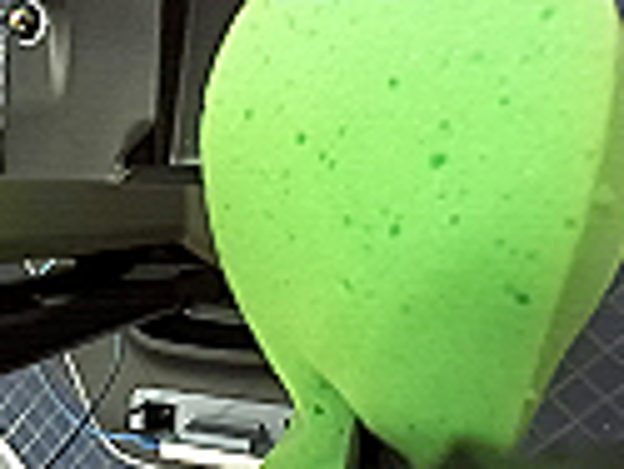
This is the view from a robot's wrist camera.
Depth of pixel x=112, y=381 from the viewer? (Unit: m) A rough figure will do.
0.46 m.
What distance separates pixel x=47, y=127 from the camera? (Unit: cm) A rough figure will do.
51 cm.
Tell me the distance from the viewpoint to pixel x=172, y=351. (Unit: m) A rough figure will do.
0.41 m.
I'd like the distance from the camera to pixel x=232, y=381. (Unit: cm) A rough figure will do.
42 cm.
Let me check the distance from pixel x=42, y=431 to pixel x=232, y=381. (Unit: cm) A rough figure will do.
70 cm.
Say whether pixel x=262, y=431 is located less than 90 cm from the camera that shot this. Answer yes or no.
Yes.
